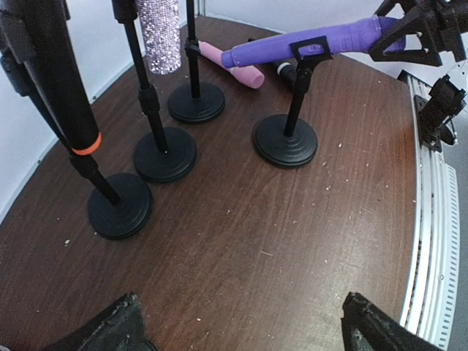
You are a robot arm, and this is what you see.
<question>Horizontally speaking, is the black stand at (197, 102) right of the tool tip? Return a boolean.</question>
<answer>False</answer>
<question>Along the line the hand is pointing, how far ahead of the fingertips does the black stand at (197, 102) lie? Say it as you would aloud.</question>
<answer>Forty centimetres</answer>
